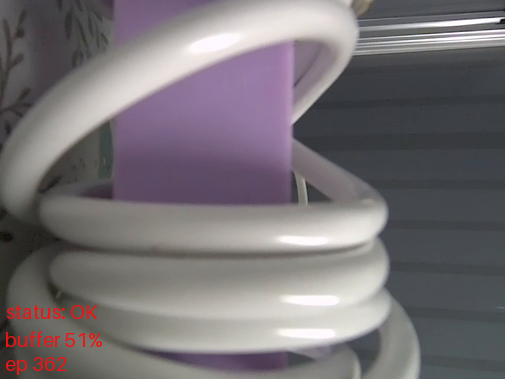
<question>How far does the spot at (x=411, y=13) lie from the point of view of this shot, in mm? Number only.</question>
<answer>597</answer>
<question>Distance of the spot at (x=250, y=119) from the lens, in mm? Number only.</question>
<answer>61</answer>
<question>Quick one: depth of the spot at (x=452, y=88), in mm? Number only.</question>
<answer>615</answer>
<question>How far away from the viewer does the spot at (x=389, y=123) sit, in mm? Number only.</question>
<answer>602</answer>
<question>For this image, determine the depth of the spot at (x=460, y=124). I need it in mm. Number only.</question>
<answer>599</answer>
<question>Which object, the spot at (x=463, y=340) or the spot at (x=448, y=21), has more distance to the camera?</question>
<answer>spot at (x=448, y=21)</answer>
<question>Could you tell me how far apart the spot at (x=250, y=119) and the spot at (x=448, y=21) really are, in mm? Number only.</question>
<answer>657</answer>
